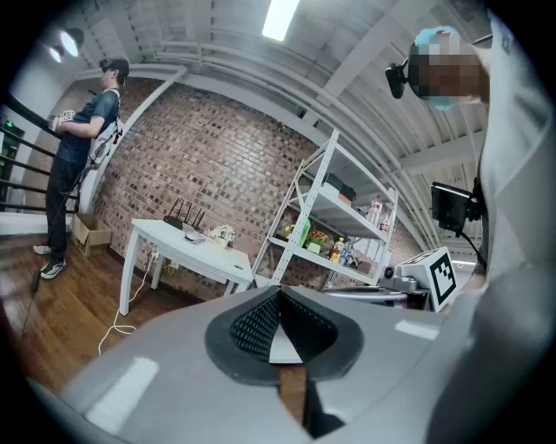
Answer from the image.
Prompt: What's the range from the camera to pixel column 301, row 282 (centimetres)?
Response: 145.0 cm.

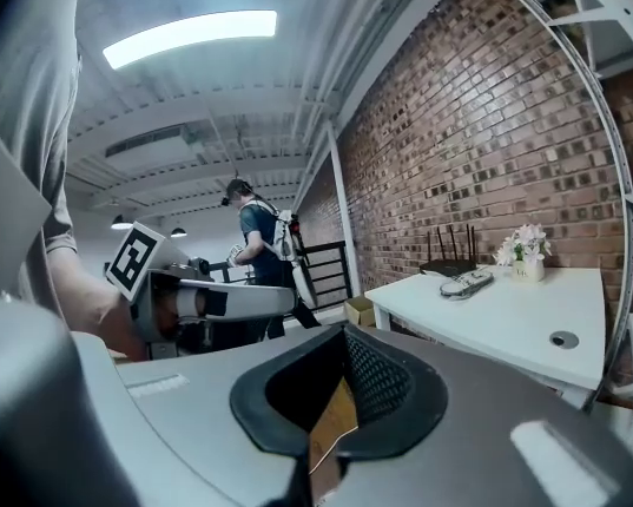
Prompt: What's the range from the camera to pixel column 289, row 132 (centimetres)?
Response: 257.0 cm.

